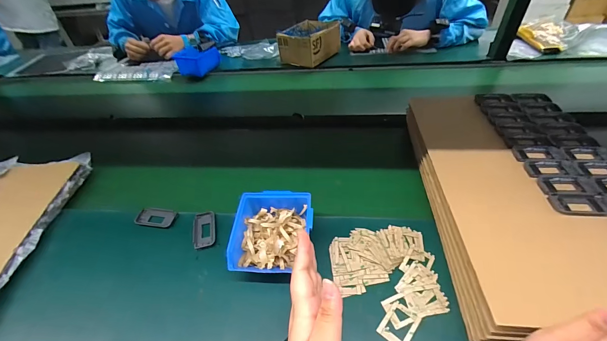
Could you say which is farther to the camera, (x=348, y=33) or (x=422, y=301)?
(x=348, y=33)

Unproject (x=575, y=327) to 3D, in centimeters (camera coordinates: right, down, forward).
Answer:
(27.0, 15.6, 28.4)

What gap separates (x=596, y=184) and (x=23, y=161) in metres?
1.083

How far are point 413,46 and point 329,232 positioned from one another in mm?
836

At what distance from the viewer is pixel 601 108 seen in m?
0.919

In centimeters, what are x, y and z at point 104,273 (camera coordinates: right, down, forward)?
(-34.4, 17.7, 49.2)

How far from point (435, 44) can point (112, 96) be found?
112.6cm

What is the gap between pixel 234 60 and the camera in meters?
1.080

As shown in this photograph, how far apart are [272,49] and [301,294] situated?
39.09 inches

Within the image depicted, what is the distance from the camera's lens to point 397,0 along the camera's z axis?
3.080 ft

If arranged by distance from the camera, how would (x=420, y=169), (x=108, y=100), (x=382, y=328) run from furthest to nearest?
(x=108, y=100) > (x=420, y=169) > (x=382, y=328)

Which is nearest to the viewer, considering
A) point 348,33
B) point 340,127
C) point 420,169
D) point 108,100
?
point 420,169

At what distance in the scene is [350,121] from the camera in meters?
0.803

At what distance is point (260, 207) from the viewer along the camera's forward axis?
1.717ft

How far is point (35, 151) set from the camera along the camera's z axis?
25.85 inches

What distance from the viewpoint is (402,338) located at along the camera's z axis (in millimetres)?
379

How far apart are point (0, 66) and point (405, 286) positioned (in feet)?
4.608

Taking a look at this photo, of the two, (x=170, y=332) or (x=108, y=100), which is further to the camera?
(x=108, y=100)

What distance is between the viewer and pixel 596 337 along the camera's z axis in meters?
0.273

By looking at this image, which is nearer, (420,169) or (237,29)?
(420,169)

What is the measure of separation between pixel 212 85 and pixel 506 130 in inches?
33.58

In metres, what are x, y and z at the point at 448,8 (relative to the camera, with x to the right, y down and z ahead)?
(0.515, -0.578, 1.013)

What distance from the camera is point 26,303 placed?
0.462 meters
